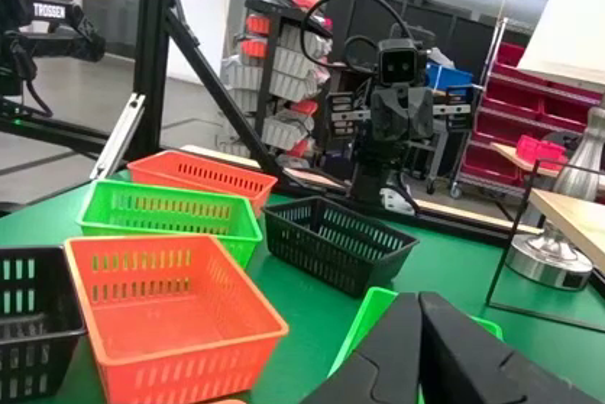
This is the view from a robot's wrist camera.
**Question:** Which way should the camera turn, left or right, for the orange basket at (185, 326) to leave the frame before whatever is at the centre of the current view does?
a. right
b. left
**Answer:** a.

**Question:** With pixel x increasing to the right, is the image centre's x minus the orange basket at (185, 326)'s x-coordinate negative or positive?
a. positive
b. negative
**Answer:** a.

